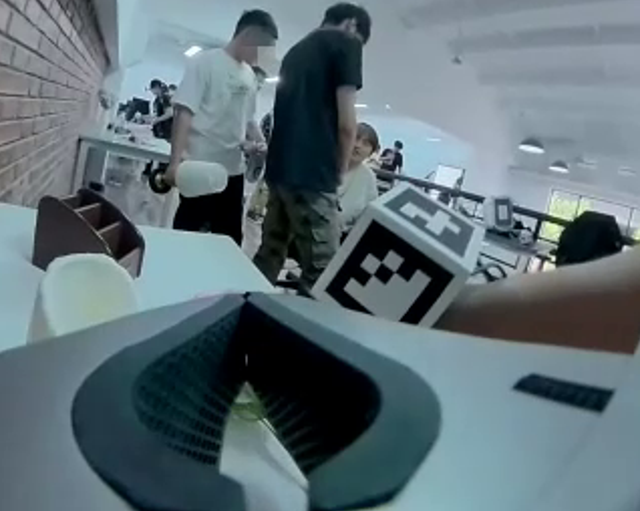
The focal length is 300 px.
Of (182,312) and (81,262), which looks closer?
(182,312)

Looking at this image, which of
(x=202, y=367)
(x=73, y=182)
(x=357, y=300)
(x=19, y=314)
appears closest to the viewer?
(x=202, y=367)

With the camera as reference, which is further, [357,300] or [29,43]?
[29,43]

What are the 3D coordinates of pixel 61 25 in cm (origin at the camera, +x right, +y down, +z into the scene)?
(-73.9, -62.6, 49.2)

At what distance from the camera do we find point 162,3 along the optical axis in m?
2.09

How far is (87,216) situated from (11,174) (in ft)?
1.36

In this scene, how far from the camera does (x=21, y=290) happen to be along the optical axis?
303 millimetres

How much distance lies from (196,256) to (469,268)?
57.3 cm

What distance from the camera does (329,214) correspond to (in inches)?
46.21

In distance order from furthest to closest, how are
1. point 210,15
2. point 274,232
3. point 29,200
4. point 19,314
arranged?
point 210,15 > point 274,232 > point 29,200 > point 19,314

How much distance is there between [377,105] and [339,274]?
4498 millimetres

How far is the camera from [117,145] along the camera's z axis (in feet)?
5.24

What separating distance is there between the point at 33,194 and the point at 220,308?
1112 millimetres

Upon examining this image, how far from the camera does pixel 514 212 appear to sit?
101.57 inches

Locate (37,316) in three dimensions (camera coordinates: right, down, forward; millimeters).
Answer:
(-117, 37, 101)

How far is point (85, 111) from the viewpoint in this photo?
1411 mm

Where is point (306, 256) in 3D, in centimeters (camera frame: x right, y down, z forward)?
(-4.9, 0.5, 120.5)

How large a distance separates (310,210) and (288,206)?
0.10 meters

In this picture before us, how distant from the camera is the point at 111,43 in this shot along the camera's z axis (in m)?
1.21

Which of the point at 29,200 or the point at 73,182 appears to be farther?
the point at 73,182

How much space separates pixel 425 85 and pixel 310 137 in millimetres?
4069

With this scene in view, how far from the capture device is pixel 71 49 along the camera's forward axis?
0.68 meters

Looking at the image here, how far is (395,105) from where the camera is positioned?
13.645 ft
